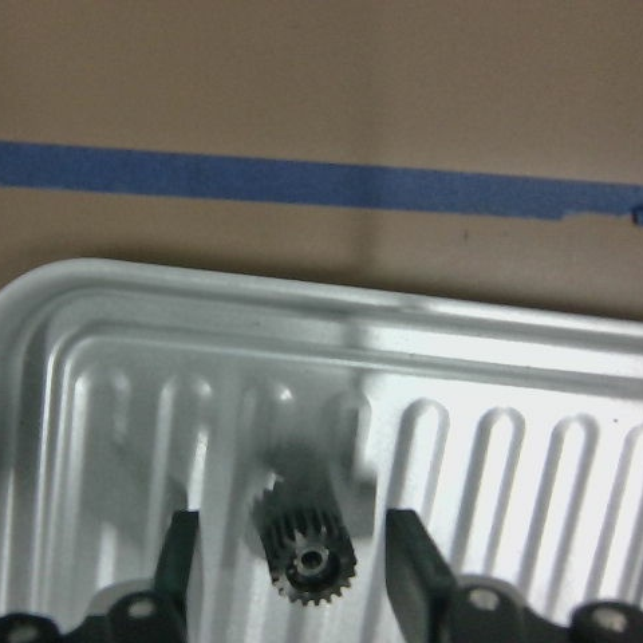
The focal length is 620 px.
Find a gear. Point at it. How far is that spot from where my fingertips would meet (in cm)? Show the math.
Where the fingertips would meet: at (292, 547), depth ~ 16.0 cm
Gear: at (304, 539), depth ~ 14.5 cm
Ahead = object depth - fingertip depth = 14.5 - 16.0 = -1.5 cm
Right of the fingertips ~ 0.2 cm
Down from the fingertips ~ -0.7 cm
Distance = sqrt(ahead**2 + right**2 + down**2) = sqrt((-1.5)**2 + 0.2**2 + (-0.7)**2) = 1.7 cm
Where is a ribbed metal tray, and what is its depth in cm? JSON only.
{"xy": [126, 391], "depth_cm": 14.8}
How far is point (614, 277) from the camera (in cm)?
15.6
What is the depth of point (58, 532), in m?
0.152
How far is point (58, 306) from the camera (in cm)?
14.2
